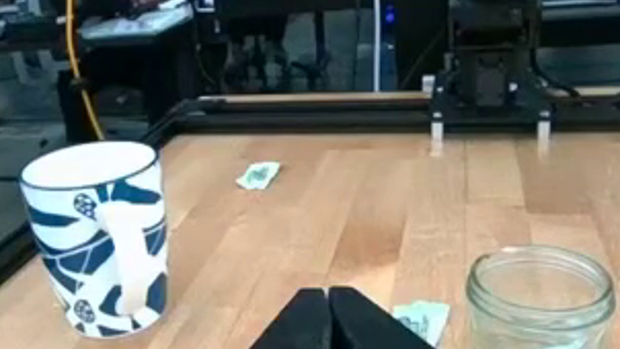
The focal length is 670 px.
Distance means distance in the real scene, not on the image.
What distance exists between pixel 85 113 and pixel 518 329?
2.100 metres

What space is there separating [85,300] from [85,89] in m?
1.826

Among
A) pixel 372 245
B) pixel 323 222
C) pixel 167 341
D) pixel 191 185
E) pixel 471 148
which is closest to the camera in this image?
pixel 167 341

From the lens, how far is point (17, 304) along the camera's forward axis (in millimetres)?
451

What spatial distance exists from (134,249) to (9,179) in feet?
10.679

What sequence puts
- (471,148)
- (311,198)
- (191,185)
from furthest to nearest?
1. (471,148)
2. (191,185)
3. (311,198)

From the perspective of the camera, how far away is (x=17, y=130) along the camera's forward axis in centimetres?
374.2

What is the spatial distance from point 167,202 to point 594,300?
1.251 feet

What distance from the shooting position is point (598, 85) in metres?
0.789

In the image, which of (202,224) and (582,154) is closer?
(202,224)

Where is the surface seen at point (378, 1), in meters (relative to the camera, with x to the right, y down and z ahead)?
(0.105, -0.273, 1.078)

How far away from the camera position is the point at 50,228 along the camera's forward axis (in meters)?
0.374

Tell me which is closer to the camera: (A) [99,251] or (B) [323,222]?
(A) [99,251]

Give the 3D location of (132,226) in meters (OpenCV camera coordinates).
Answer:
(-0.104, 0.031, 0.379)

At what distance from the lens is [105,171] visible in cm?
39.4

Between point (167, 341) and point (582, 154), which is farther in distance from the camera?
point (582, 154)

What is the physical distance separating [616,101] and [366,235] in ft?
1.189

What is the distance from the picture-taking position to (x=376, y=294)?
1.455 feet

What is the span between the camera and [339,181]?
0.635 meters

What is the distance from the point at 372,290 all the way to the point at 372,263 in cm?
3.9

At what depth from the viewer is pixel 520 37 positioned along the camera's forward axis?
0.704 metres

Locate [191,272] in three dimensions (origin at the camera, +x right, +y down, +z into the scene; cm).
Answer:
(-8.8, 7.2, 48.4)

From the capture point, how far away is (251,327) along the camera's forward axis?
0.413m
